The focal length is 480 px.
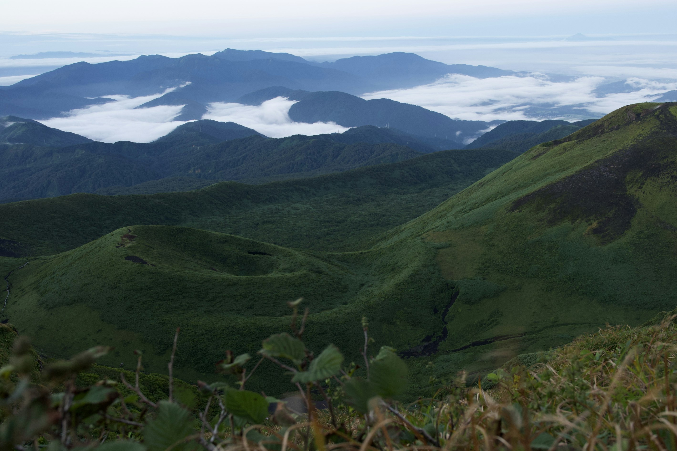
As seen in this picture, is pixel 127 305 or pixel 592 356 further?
pixel 127 305

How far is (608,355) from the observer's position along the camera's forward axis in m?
6.25

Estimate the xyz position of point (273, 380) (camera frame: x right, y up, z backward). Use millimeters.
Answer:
(-6173, -15165, -46462)

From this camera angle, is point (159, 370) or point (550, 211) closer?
point (159, 370)

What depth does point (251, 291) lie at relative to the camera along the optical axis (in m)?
64.2

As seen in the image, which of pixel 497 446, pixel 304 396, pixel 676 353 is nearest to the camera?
pixel 497 446

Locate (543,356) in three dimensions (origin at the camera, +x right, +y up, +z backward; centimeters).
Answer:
(1036, -663, -2288)

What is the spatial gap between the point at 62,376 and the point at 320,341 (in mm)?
51635

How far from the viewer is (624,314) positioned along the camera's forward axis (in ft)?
176

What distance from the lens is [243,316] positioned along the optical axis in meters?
58.9

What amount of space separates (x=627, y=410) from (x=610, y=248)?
7129 cm

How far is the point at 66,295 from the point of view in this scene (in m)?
65.3

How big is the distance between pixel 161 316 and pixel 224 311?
719 centimetres

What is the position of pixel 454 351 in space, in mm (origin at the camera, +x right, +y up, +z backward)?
(13434, -14480, -52979)

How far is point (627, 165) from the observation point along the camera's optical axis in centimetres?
7437

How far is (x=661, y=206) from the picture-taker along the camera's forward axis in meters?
66.4

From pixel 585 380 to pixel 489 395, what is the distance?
986 millimetres

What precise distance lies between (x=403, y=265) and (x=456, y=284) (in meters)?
10.5

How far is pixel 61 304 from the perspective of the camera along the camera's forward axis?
64097 millimetres

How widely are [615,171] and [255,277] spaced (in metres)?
59.4

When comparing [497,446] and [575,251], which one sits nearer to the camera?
[497,446]

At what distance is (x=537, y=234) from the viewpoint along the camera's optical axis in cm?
7090

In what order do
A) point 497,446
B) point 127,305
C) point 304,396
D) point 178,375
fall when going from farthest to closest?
1. point 127,305
2. point 178,375
3. point 304,396
4. point 497,446
